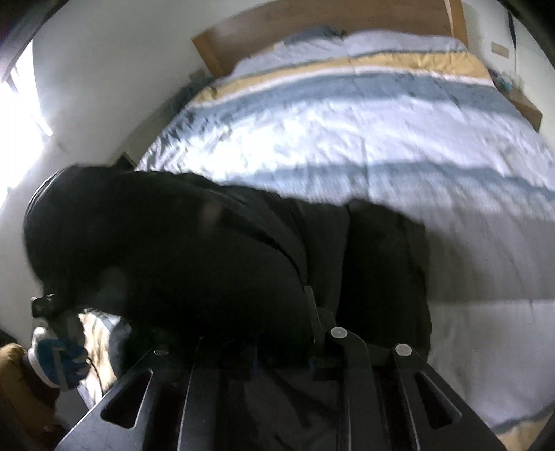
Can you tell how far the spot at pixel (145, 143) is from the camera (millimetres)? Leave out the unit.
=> 1238
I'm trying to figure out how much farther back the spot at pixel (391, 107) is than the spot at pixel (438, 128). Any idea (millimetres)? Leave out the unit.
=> 94
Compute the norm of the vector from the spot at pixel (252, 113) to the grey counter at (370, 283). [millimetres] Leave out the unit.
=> can't see any grey counter
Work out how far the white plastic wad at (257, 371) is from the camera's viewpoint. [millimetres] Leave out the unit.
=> can't see any white plastic wad
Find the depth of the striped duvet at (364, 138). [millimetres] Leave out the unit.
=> 401
